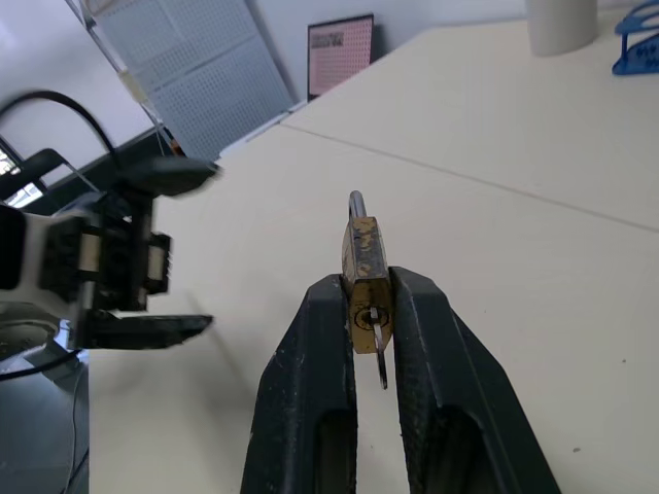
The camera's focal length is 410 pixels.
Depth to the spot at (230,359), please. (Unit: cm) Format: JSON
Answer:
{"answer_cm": 32}
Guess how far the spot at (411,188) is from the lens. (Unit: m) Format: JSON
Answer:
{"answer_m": 0.41}
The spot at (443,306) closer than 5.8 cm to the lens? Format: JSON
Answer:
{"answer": false}
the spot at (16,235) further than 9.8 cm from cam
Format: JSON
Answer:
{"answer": true}
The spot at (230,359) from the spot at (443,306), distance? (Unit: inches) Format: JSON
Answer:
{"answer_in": 11}
